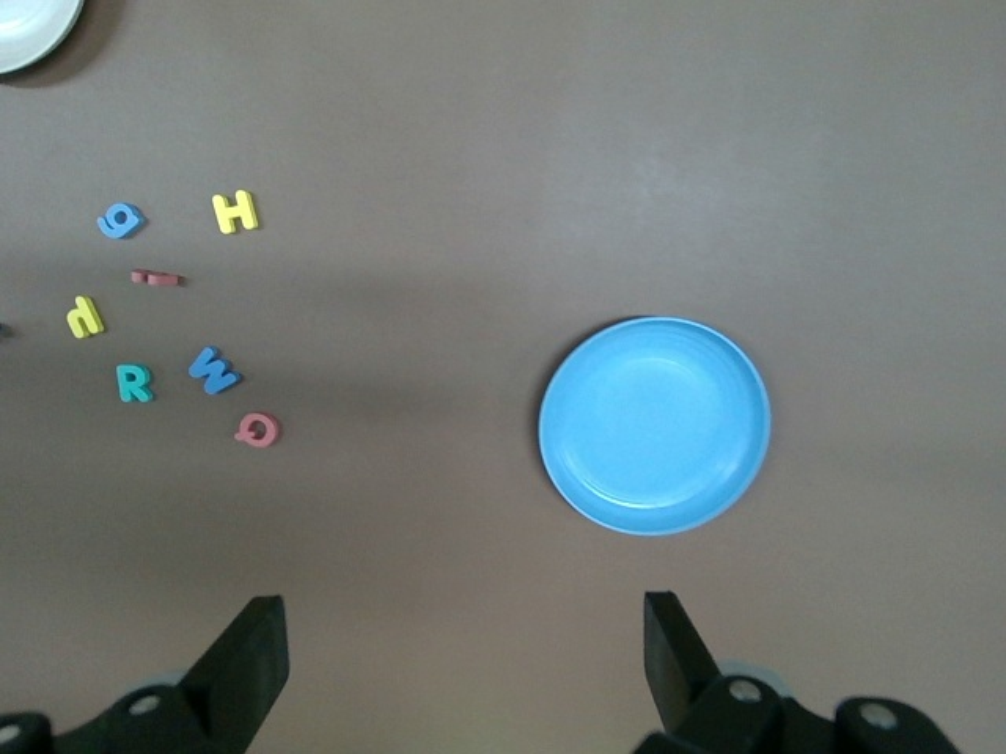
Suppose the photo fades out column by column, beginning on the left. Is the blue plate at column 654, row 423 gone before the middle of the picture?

No.

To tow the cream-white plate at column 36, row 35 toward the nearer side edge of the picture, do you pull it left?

Yes.

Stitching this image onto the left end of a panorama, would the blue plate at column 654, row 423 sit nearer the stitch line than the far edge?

Yes.

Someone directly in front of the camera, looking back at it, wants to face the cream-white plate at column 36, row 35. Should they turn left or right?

Right.

